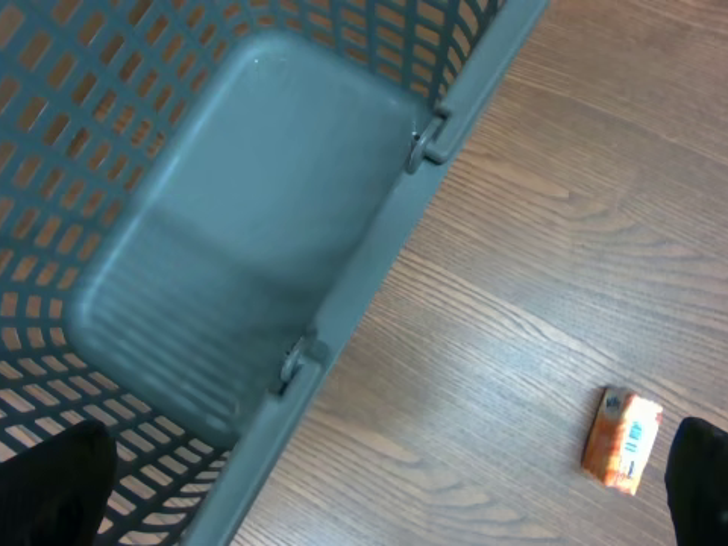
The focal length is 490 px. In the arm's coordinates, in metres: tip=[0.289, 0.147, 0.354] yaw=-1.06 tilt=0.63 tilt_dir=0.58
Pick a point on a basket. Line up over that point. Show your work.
Basket: pixel (170, 160)
Spot straight below the gripper: (394, 379)
Error right in the image ≈ -0.216 m
Error up in the image ≈ 0.204 m
Image right, in the arm's axes = (cos(yaw), sin(yaw)) = (cos(-1.06), sin(-1.06)) = (0.489, -0.872)
Image up, in the arm's axes = (-sin(yaw), cos(yaw)) = (0.872, 0.489)
Move = error right * image right + error up * image up = -0.216 * (0.489, -0.872) + 0.204 * (0.872, 0.489) = (0.072, 0.288) m
Goal = tip + move = (0.289, 0.147) + (0.072, 0.288) = (0.361, 0.435) m
Distance to move = sqrt(0.072^2 + 0.288^2) = 0.297 m
Already lined up (within 0.02 m)? 0.297 >= 0.02, so no
